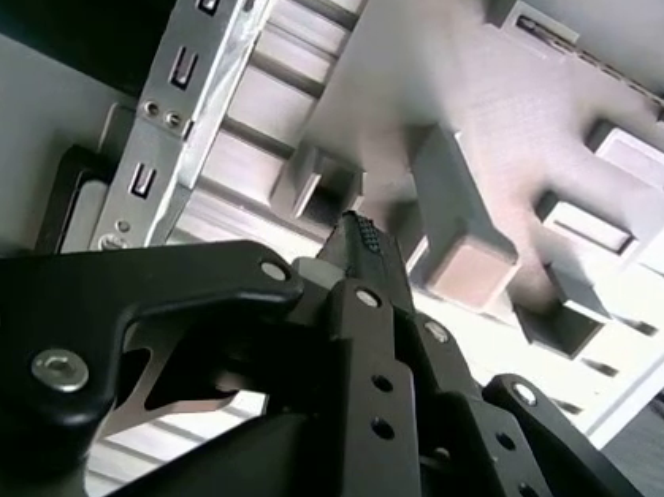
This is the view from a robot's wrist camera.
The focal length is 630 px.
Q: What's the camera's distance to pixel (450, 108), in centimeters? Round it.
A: Its depth is about 35 cm.
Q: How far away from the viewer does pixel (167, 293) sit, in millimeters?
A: The camera is 97 mm from pixel (167, 293).
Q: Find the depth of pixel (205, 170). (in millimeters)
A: About 374 mm.
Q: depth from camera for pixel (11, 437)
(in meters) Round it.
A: Pixel (11, 437) sits about 0.07 m away.
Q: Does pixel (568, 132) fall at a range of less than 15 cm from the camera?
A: No
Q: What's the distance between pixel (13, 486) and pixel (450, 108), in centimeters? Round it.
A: roughly 31 cm
